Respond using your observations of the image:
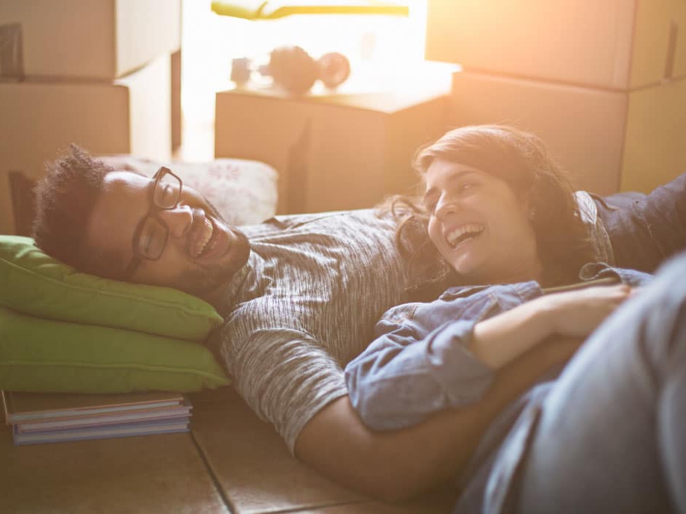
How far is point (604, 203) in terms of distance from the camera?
1.72 m

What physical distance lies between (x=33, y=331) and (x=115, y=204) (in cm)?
28

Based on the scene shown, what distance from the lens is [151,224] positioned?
56.8 inches

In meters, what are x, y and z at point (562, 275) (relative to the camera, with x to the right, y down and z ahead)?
(0.41, 0.03, 1.43)

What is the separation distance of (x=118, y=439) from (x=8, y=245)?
15.7 inches

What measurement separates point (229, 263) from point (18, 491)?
528mm

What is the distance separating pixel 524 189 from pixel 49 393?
95cm

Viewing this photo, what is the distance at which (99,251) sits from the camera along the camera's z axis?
1432 millimetres

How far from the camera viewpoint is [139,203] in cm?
145

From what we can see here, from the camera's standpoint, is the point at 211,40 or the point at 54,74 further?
the point at 211,40

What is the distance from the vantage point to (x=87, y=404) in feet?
4.31

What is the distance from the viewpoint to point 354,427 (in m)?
1.09

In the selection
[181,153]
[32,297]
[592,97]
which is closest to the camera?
[32,297]

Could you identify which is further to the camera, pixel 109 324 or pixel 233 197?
pixel 233 197

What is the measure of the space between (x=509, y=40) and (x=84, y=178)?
1.31 metres

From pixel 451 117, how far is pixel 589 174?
49 centimetres

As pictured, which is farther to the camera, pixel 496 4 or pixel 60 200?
pixel 496 4

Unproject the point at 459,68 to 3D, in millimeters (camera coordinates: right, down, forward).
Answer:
(376, -606, 2486)

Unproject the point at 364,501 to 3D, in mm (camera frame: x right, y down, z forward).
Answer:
(31, 358, 1128)

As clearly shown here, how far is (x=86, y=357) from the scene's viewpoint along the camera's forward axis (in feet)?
4.34

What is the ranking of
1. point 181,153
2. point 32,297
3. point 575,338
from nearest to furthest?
point 575,338
point 32,297
point 181,153

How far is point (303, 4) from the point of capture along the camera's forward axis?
2.67 metres

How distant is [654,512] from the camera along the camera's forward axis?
750mm
